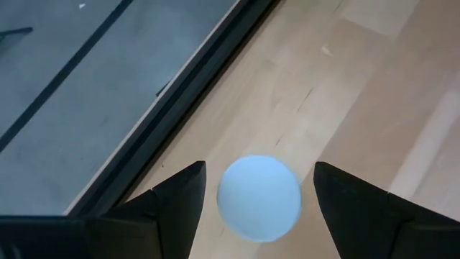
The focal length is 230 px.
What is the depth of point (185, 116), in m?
0.18
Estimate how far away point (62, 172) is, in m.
0.73
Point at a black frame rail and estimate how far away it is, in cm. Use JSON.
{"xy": [108, 193], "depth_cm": 15.9}
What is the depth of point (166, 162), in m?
0.17
